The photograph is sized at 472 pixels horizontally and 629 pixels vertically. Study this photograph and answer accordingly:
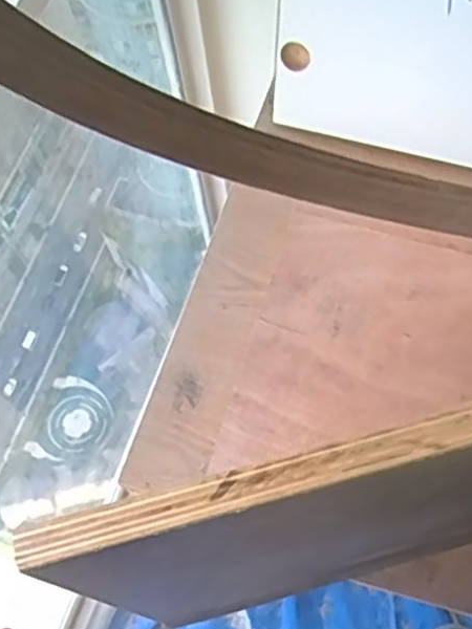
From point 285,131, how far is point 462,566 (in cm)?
56.3

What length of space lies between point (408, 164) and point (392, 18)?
0.589 feet

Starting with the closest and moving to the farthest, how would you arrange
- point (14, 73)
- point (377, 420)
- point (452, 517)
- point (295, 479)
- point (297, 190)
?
point (14, 73)
point (295, 479)
point (297, 190)
point (452, 517)
point (377, 420)

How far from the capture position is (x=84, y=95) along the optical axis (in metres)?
0.31

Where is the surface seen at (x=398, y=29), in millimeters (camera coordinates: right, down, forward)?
(176, -307, 796)

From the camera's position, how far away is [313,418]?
755 mm

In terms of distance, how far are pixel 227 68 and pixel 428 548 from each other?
731 mm

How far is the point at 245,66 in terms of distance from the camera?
1.05 metres

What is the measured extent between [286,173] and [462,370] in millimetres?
455

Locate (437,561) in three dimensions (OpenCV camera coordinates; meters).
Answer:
(0.197, 0.241, 0.675)

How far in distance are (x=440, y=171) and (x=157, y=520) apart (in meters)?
0.68

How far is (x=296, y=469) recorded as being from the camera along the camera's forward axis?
0.35 meters

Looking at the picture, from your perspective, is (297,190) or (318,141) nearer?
(297,190)

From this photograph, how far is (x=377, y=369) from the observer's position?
77.5cm

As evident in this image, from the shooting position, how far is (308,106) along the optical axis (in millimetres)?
901

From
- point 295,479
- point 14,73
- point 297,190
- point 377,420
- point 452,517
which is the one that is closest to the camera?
point 14,73

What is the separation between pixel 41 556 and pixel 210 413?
1.454 ft

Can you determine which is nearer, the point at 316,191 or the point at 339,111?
the point at 316,191

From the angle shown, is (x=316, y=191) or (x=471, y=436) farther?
(x=316, y=191)

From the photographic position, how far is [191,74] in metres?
1.10

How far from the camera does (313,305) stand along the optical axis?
81.5cm

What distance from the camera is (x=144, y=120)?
13.26 inches

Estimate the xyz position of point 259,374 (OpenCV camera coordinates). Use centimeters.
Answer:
(2.6, 6.7, 78.4)
